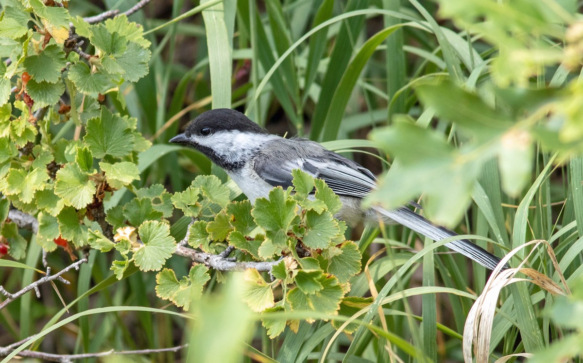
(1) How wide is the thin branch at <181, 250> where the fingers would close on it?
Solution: Approximately 0.2 inches
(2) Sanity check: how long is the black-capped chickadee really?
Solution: Approximately 5.2 inches
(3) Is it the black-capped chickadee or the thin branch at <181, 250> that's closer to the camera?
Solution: The thin branch
